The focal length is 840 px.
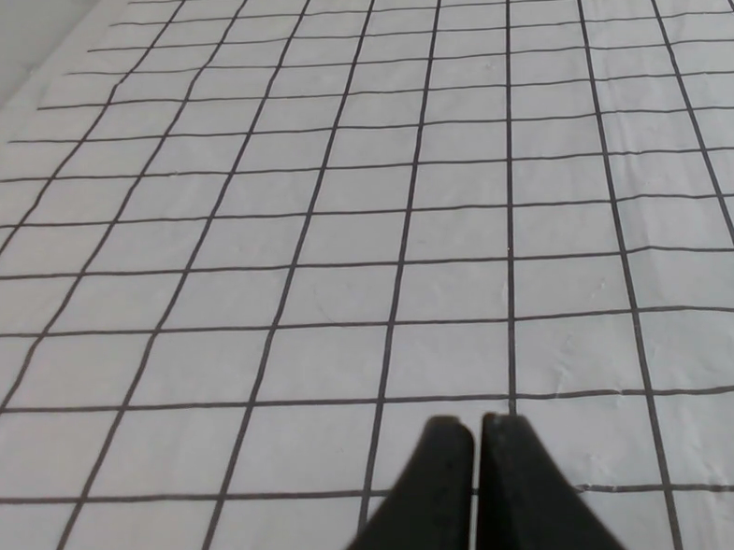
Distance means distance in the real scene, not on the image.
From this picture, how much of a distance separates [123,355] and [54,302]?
54 millimetres

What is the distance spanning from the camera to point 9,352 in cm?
35.6

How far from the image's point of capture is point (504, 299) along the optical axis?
33.4 centimetres

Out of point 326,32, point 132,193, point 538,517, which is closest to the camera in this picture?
point 538,517

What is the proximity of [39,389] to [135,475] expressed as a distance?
65 mm

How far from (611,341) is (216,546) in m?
0.154

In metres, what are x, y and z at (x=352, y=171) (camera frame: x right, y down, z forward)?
(-0.007, -0.052, 0.425)

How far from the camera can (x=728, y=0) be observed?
51.8 centimetres

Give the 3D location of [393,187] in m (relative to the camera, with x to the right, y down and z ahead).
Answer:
(0.013, -0.043, 0.409)

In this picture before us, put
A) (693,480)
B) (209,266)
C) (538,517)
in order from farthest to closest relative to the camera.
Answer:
(209,266) > (693,480) > (538,517)

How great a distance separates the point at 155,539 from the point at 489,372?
4.84 inches

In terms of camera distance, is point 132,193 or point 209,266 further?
point 132,193

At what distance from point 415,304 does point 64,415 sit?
135 millimetres

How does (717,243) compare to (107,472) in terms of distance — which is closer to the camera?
(107,472)

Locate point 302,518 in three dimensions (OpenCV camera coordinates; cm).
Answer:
(-2.0, 7.7, 27.0)

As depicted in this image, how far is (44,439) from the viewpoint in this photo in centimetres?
31.5

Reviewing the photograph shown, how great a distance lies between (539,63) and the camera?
0.489 meters

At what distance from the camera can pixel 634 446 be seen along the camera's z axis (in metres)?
0.269

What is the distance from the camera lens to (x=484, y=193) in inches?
15.49

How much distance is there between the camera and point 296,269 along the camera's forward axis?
14.53 inches

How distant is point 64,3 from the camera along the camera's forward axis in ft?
2.241

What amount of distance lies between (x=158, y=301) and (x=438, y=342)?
124mm
